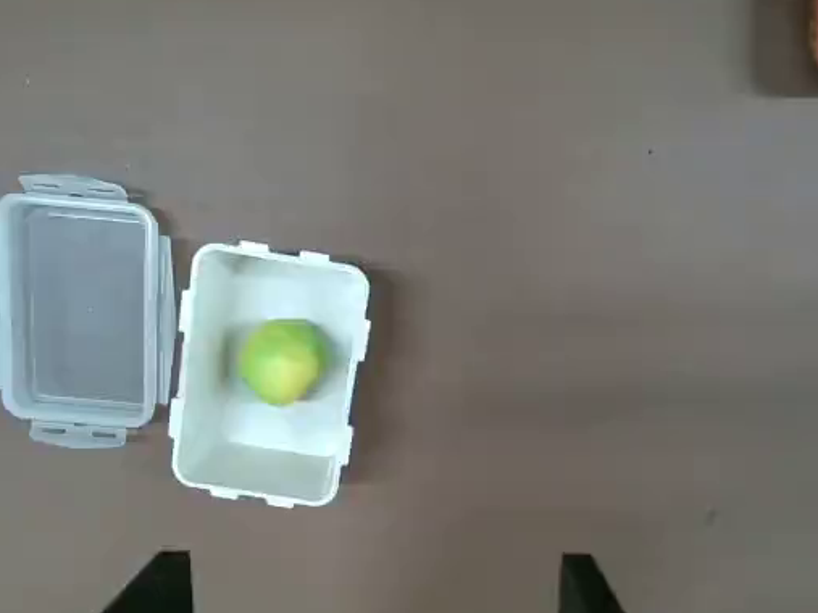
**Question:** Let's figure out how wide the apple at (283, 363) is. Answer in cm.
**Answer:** 8.5

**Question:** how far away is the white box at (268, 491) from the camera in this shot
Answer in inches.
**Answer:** 22.4

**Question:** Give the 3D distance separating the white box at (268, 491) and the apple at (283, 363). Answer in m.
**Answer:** 0.117

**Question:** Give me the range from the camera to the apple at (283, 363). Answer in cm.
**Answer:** 57.7

